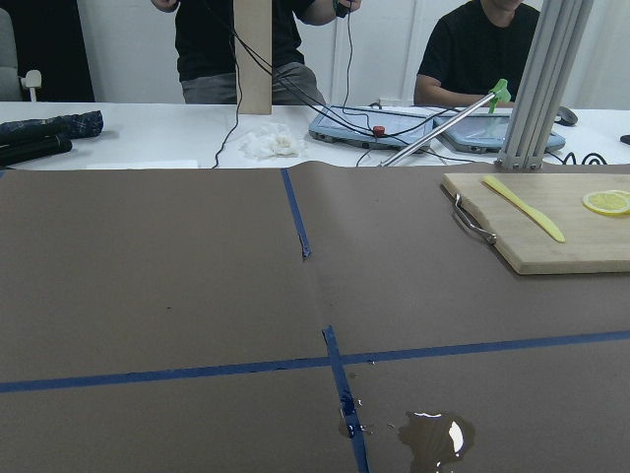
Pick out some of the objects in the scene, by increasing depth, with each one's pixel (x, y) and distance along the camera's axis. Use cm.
1. blue tape strip: [353, 425]; 33.7 cm
2. blue tape strip: [306, 251]; 52.4 cm
3. wooden cutting board: [595, 242]; 54.6 cm
4. yellow plastic knife: [537, 216]; 58.7 cm
5. lemon slice: [609, 202]; 62.8 cm
6. crumpled white tissue: [269, 140]; 103.4 cm

